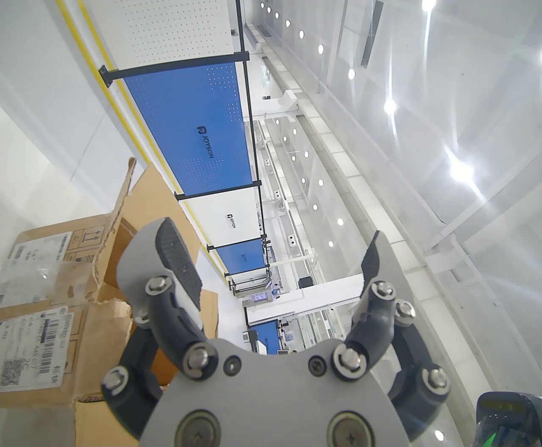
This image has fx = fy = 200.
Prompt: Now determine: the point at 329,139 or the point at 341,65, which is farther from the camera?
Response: the point at 329,139

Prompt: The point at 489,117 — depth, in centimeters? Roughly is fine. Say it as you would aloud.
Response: two hundred ninety-seven centimetres

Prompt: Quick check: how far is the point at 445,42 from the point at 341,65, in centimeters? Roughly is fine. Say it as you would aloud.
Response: three hundred twenty-six centimetres

